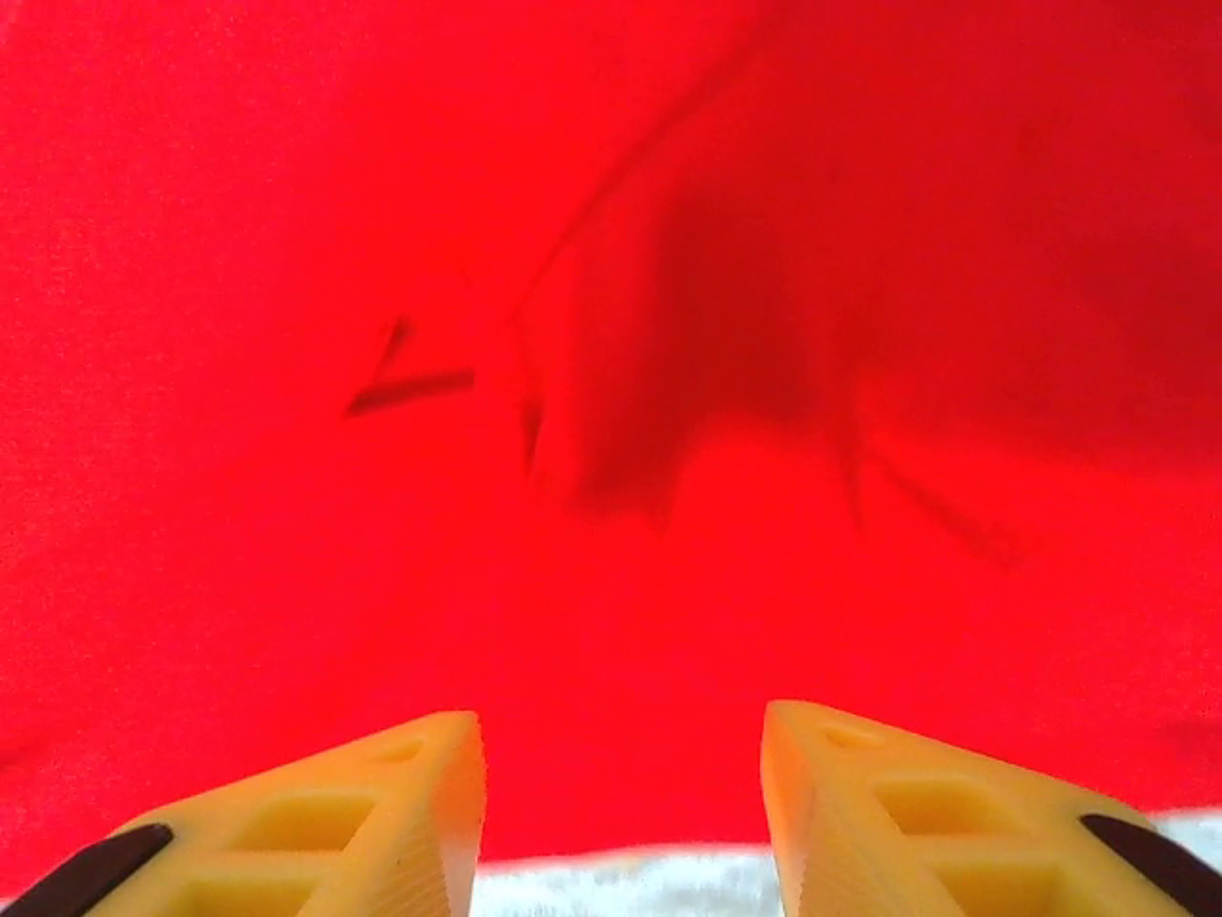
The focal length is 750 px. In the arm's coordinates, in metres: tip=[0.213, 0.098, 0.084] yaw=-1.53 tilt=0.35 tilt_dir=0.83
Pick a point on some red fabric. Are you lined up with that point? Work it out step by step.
Red fabric: at (842, 285)
Spot straight below the gripper: (702, 562)
Gap right in the image: about 0.027 m
Gap up in the image: about 0.057 m
Image right, in the arm's axes = (cos(yaw), sin(yaw)) = (cos(-1.53), sin(-1.53)) = (0.041, -0.999)
Image up, in the arm's axes = (-sin(yaw), cos(yaw)) = (0.999, 0.041)
Move = gap right * image right + gap up * image up = 0.027 * (0.041, -0.999) + 0.057 * (0.999, 0.041) = (0.058, -0.025) m
Target = tip + move = (0.213, 0.098) + (0.058, -0.025) = (0.271, 0.073) m
Length of the move = sqrt(0.058^2 + (-0.025)^2) = 0.063 m
Lined up (within 0.02 m)? 0.063 >= 0.02, so no
